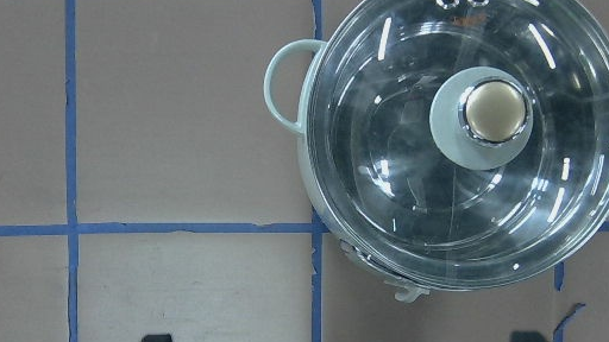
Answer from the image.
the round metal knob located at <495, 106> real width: 37 mm.
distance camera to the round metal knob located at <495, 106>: 345 mm.
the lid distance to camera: 347 mm.
